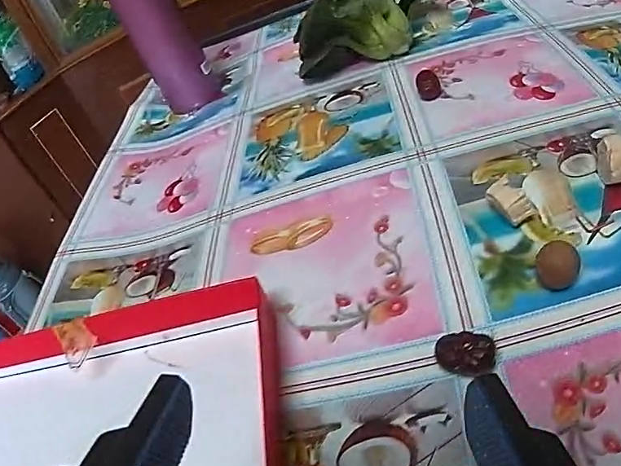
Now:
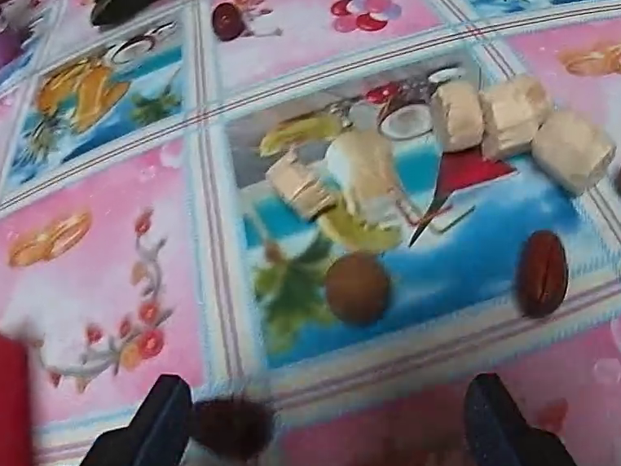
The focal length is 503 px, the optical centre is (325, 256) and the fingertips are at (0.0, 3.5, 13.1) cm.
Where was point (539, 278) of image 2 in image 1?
out of view
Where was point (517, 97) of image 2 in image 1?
out of view
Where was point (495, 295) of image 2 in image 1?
out of view
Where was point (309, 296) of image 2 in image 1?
[520, 275]
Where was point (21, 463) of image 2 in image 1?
[275, 395]
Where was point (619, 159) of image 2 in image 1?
out of view
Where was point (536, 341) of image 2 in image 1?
out of view
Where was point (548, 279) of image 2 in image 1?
out of view
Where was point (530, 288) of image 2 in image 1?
out of view
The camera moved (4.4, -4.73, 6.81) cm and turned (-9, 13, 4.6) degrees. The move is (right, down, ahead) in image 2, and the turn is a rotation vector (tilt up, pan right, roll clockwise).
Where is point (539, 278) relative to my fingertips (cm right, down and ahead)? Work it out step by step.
Match in image 1: out of view, so can't triangulate
Depth by eye ≈ 14.5 cm
Right of the camera ≈ 6.6 cm
Down from the camera ≈ 0.7 cm
From the fingertips = (right, down, depth) - fingertips = (6.6, 0.7, 14.5) - (0.0, 3.5, 13.1) = (6.6, -2.8, 1.4) cm
If I closed now, would that point be between the fingertips? no
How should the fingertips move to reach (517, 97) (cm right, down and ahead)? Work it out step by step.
Match in image 1: out of view, so can't triangulate
Depth by eye ≈ 16.7 cm
Right of the camera ≈ 7.0 cm
Down from the camera ≈ -5.8 cm
From the fingertips = (right, down, depth) - fingertips = (7.0, -5.8, 16.7) - (0.0, 3.5, 13.1) = (7.0, -9.3, 3.6) cm
If I closed now, would that point be between the fingertips? no
